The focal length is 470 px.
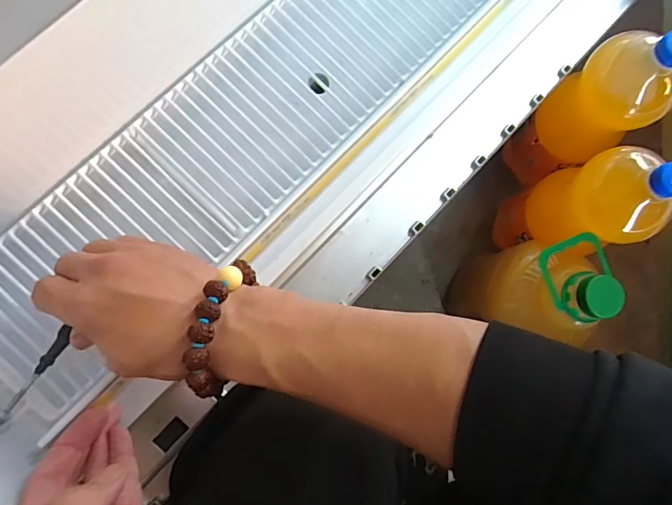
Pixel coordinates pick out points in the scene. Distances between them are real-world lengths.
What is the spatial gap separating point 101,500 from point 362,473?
177 millimetres

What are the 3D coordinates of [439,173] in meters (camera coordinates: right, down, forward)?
(0.110, -0.084, 0.492)

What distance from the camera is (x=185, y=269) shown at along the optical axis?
1.015ft

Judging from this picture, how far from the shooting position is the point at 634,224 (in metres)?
0.445

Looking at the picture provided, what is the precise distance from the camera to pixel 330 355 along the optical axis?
0.259m

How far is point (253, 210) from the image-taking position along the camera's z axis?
0.384m

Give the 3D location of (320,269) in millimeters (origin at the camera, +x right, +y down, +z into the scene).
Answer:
(-14, 17, 474)

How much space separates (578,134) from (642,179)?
138 millimetres

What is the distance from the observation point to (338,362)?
0.839 ft

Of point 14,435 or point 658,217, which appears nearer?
point 14,435

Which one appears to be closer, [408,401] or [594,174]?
[408,401]

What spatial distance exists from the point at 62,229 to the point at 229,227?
0.125m

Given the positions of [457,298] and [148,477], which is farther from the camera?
[457,298]

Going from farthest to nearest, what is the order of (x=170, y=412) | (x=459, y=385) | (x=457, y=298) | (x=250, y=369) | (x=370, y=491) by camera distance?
(x=457, y=298)
(x=170, y=412)
(x=370, y=491)
(x=250, y=369)
(x=459, y=385)

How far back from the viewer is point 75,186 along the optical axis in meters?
0.379

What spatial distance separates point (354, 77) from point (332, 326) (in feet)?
0.780

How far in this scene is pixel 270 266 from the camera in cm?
39.9

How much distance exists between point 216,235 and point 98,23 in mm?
193

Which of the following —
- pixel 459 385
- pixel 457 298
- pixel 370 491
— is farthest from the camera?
pixel 457 298

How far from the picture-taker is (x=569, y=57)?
511 mm

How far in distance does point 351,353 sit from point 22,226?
0.279 m

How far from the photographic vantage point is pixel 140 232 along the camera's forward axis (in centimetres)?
38.0

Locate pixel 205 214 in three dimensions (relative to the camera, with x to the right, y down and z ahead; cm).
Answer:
(-10.4, -3.0, 38.7)
